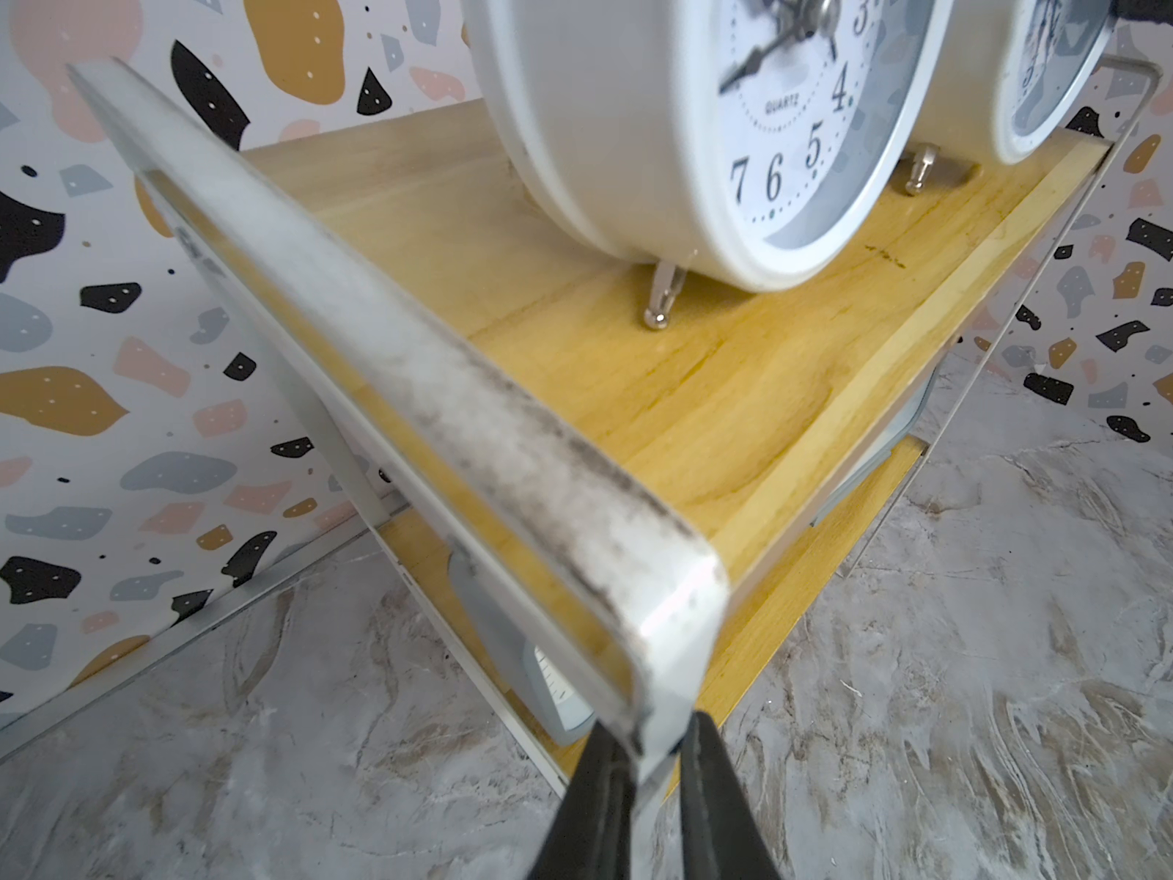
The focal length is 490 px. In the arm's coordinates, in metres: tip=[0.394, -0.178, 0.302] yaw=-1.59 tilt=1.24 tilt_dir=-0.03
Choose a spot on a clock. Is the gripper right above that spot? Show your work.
Clock: at (701, 130)
Going straight down, the gripper lands at: (658, 737)
Offset right in the image ≈ 0.002 m
Offset up in the image ≈ 0.047 m
Image right, in the arm's axes = (cos(yaw), sin(yaw)) = (cos(-1.59), sin(-1.59)) = (-0.019, -1.000)
Image up, in the arm's axes = (-sin(yaw), cos(yaw)) = (1.000, -0.019)
Move = offset right × image right + offset up × image up = 0.002 × (-0.019, -1.000) + 0.047 × (1.000, -0.019) = (0.047, -0.003) m
Target = tip + move = (0.394, -0.178) + (0.047, -0.003) = (0.441, -0.181) m
Distance to move = √(0.047² + (-0.003)²) = 0.047 m
Lined up (within 0.02 m)? 0.047 ≥ 0.02, so no
